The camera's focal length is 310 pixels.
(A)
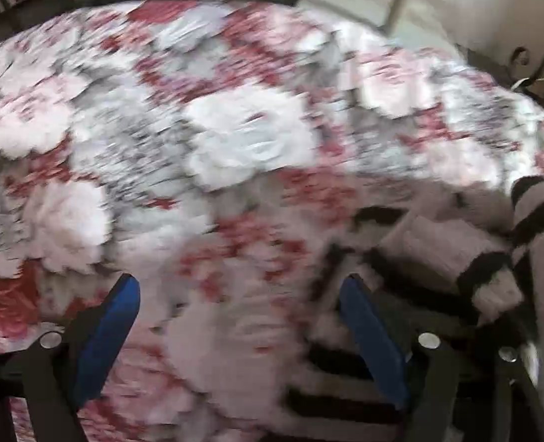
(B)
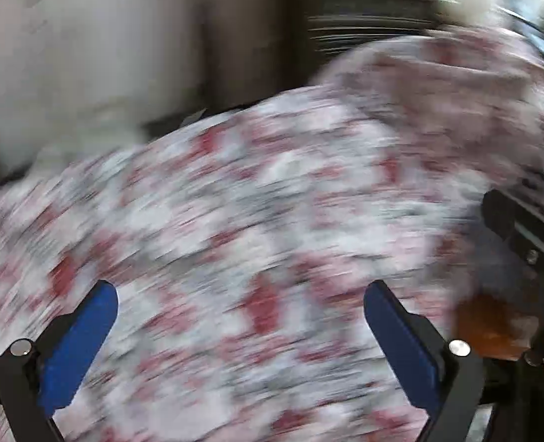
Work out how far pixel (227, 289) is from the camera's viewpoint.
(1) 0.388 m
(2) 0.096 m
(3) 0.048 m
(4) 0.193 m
1
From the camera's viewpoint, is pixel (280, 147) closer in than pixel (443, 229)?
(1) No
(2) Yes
1
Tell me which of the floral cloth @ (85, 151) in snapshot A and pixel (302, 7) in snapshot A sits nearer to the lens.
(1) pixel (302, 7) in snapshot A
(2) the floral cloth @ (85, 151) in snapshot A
2
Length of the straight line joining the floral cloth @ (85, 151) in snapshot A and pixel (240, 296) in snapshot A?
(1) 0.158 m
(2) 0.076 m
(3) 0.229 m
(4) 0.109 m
1
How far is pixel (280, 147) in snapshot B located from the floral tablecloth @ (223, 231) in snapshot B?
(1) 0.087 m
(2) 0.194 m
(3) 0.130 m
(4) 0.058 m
2
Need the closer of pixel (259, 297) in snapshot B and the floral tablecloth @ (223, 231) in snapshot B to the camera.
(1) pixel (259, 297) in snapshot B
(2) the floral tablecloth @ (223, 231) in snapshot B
1
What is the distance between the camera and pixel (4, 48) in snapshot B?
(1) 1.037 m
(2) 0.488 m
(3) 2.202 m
2
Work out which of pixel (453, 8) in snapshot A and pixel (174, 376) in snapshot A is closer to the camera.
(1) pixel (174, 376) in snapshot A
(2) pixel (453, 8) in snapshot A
1
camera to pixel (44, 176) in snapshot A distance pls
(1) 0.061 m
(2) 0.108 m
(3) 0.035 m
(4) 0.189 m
4
